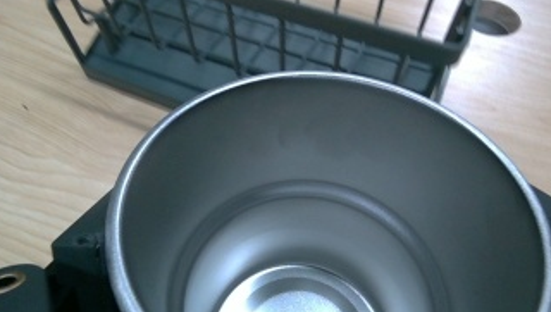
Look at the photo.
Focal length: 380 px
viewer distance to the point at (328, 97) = 3.5 in
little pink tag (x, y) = can't see any little pink tag
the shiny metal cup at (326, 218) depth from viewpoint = 4.3 in
